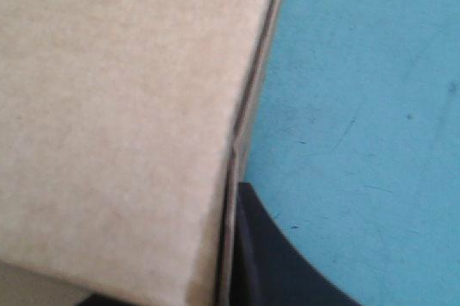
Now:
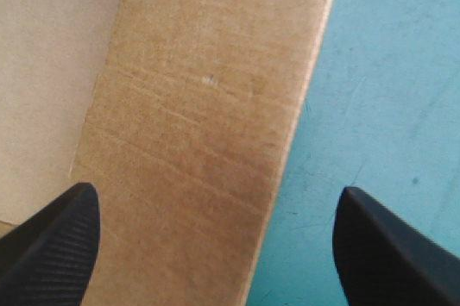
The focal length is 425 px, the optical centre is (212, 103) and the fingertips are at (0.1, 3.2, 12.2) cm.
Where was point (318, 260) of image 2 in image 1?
[326, 186]
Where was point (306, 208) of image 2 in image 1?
[313, 138]
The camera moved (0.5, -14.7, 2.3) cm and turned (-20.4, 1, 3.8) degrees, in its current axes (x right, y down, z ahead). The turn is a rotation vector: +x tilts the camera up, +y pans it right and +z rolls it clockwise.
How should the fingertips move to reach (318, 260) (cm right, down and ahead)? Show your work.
Same point in image 1: (326, 186)
Lens distortion: small
Without the rotation = (326, 186) rotated by (20.4, -1, -3.8) degrees = (318, 26)
Disparity in y = 26 - 260 = -234 px
Pixels from centre = 26 - 103 = -77 px
Depth = (focal length × move down - pixels from centre × move ahead) / disparity = (425 × (-14.7) - (-77) × 2.3) / (-234) = (-6247.5 - (-177.1)) / (-234) = -6070.4 / (-234) = 25.9 cm
Right of the camera = (x - centre x) × depth / focal length = (318 - 212) × 25.9 / 425 = 6.5 cm
Down from the camera = (y - centre y) × depth / focal length = (260 - 103) × 25.9 / 425 = 9.6 cm
Offset = (right, down, depth) - fingertips = (6.5, 9.6, 25.9) - (0.1, 3.2, 12.2) = (6.4, 6.4, 13.7) cm
Would closing now pinch that exact spot? no
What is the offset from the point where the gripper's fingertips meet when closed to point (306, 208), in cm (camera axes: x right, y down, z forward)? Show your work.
Same point in image 1: (313, 138)
Lens distortion: small
Without the rotation = (313, 138) rotated by (20.4, -1, -3.8) degrees = (306, -23)
Disparity in y = -23 - 208 = -231 px
Pixels from centre = -23 - 103 = -126 px
Depth = (focal length × move down - pixels from centre × move ahead) / disparity = (425 × (-14.7) - (-126) × 2.3) / (-231) = (-6247.5 - (-289.8)) / (-231) = -5957.7 / (-231) = 25.8 cm
Right of the camera = (x - centre x) × depth / focal length = (306 - 212) × 25.8 / 425 = 5.7 cm
Down from the camera = (y - centre y) × depth / focal length = (208 - 103) × 25.8 / 425 = 6.4 cm
Offset = (right, down, depth) - fingertips = (5.7, 6.4, 25.8) - (0.1, 3.2, 12.2) = (5.6, 3.2, 13.6) cm
Would closing now pinch that exact spot? no
